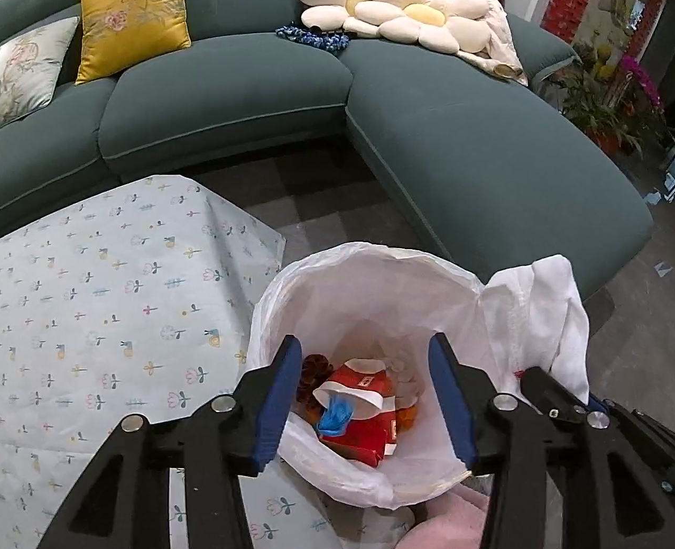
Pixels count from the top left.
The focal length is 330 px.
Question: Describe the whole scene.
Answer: A gripper with two dark jaws is held over a lined bin with some rubbish in it. Beside the bin is a table with a patterned pale cloth, and behind it is a dark green corner sofa with cushions. A plant with pinkish-purple flowers stands near the far end of the sofa.

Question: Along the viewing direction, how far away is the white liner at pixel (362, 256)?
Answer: 32.8 centimeters

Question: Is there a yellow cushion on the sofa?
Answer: Yes, there is.

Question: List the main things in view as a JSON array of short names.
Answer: ["corner sofa", "yellow cushion", "white cushion", "patterned tablecloth", "lined bin", "red and white packaging", "white cloth", "flowering plant", "gripper jaws"]

